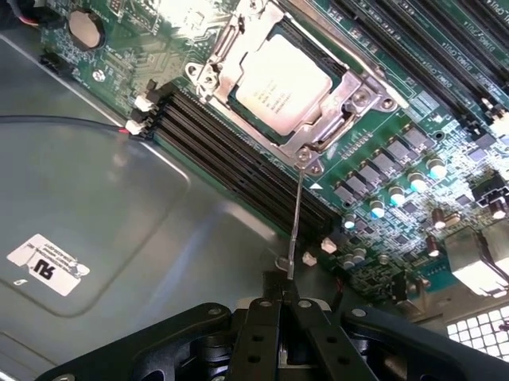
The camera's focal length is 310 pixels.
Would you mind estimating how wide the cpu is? approximately 4.3 centimetres
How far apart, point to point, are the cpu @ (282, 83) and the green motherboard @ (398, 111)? approximately 6.2 centimetres
